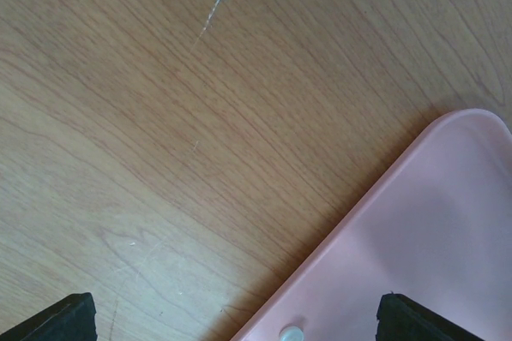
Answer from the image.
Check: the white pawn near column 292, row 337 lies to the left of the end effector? no
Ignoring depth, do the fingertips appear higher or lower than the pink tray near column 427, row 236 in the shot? lower
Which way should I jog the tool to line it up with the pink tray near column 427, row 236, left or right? right
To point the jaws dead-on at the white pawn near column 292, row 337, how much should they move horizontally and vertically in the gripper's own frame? 35mm right and 98mm down
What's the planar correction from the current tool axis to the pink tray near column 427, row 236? 125mm right and 46mm down
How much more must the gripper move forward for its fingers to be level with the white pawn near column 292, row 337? around 80mm
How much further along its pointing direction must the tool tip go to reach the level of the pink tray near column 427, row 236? around 114mm
